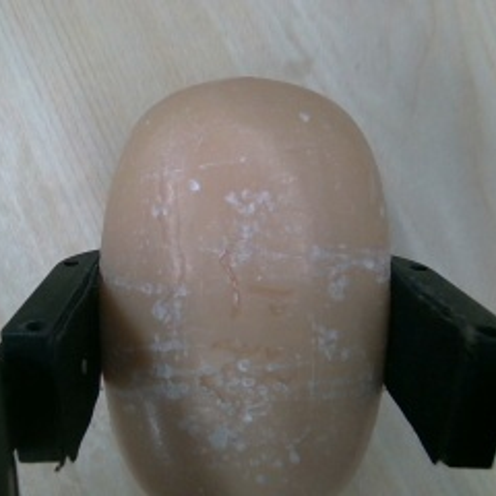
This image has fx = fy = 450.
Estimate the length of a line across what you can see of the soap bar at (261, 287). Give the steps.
Physical size ≈ 5.0 cm
Opposite edges: (102, 287), (387, 287)
Size in pixels = 387 - 102 = 285 px
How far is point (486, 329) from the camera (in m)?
0.07
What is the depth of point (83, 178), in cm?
13.1
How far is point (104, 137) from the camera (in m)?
0.13
